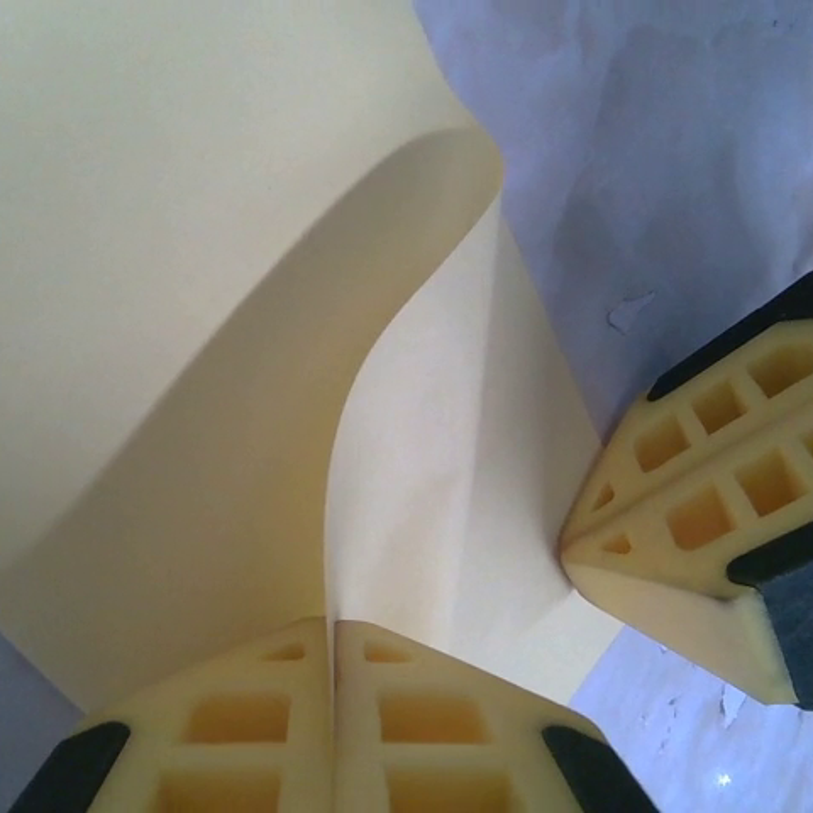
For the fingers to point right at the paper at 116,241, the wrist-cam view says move up.
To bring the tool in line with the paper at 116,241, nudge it left.
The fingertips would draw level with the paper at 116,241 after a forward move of 1.3 cm.
